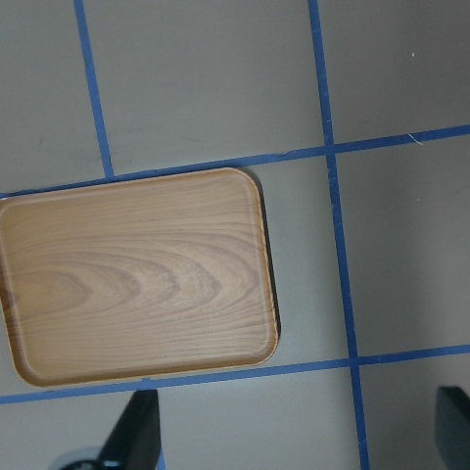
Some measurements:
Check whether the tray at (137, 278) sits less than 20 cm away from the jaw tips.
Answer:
No
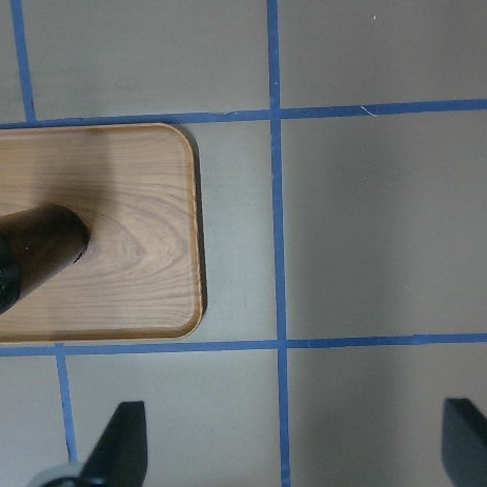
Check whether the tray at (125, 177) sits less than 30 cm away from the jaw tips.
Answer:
No
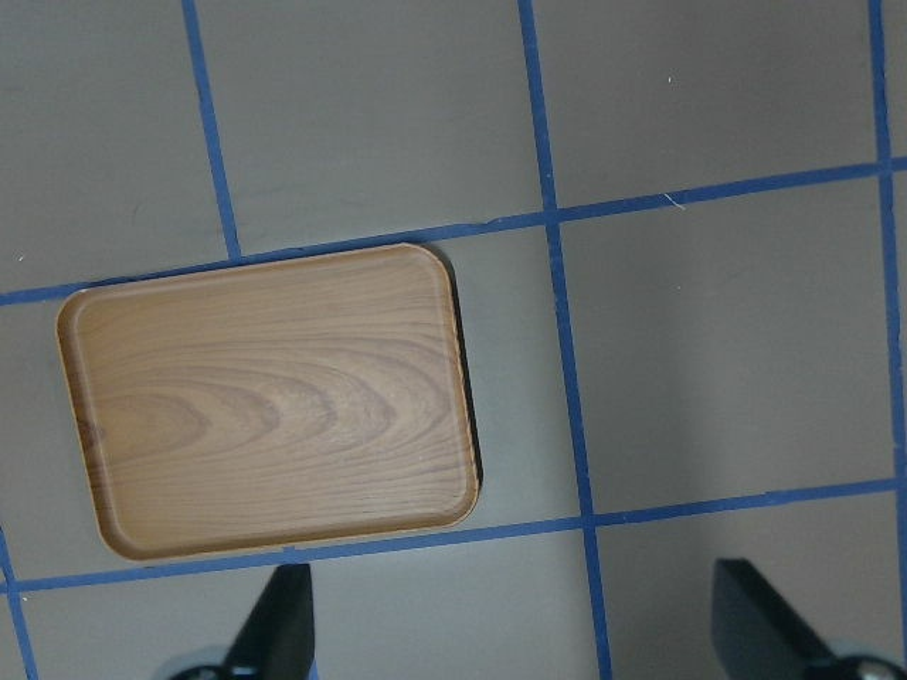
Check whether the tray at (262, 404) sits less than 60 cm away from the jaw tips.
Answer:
Yes
